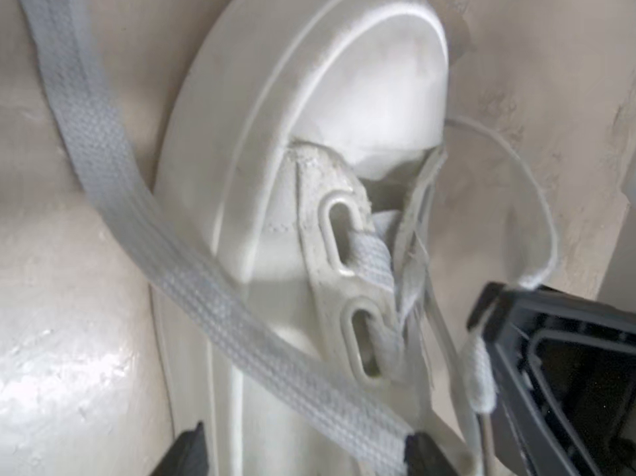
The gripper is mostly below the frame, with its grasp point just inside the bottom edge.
Input: How far must I push the gripper forward so the fingertips line up with the shoe near (301, 159)?
a: 5.0 cm
b: 10.8 cm
c: 23.1 cm
d: 2.3 cm
Output: a
Input: Lining up with the shoe near (301, 159) — what's the left/right and up/down move for the gripper?
a: 0.1 cm right and 4.4 cm down
b: 0.1 cm right and 4.4 cm up
Output: b
